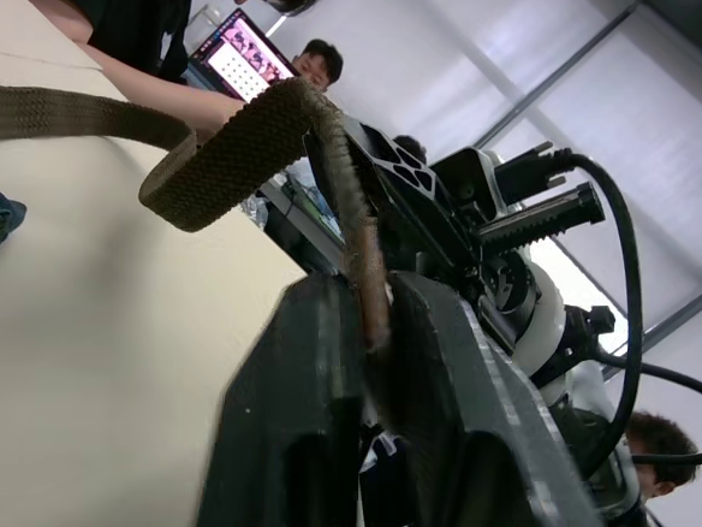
<question>Camera distance of the point at <641, 517>? In inches, please. A rough figure will do. Tell me briefly.</question>
<answer>Estimated at 10 in.</answer>
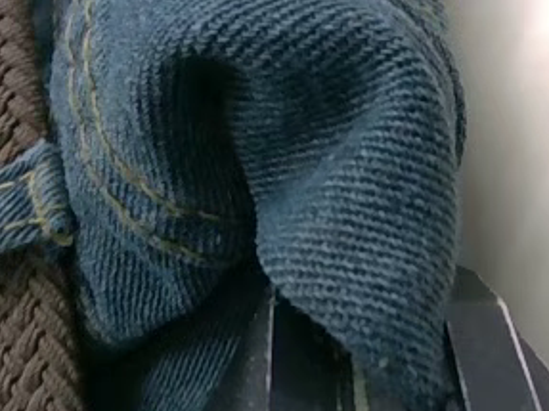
<question>Camera distance of the point at <37, 367>? In inches, please. A rough figure will do. Tell me briefly.</question>
<answer>Estimated at 4 in.</answer>
